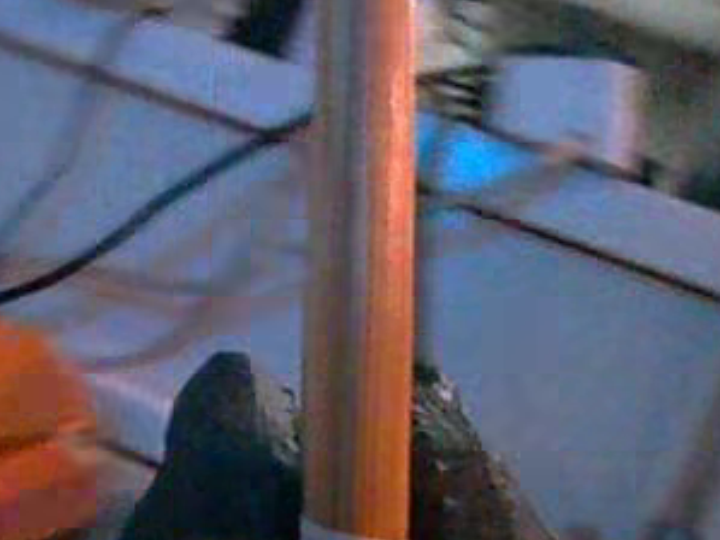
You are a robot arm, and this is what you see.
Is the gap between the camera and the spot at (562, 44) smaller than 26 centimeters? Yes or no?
No
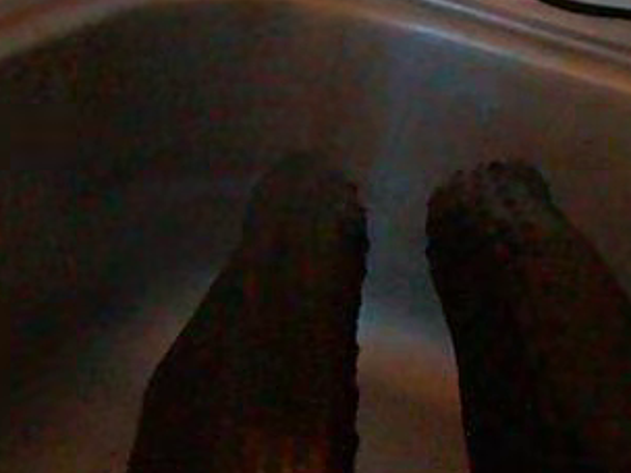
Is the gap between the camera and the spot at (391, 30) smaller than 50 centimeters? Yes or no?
Yes
